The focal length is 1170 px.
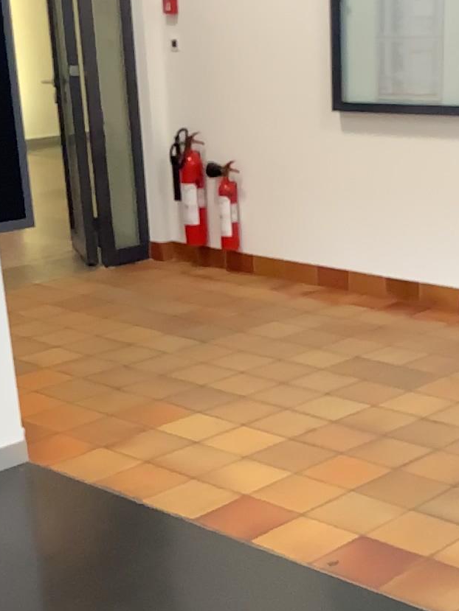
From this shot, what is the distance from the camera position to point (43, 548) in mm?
3476

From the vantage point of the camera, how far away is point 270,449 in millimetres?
4199

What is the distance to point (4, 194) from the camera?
3821mm

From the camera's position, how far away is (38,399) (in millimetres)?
4771

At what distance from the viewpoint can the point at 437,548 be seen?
3.35 metres
